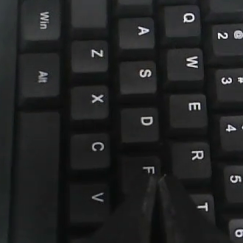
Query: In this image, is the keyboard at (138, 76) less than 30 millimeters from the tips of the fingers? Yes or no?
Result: no
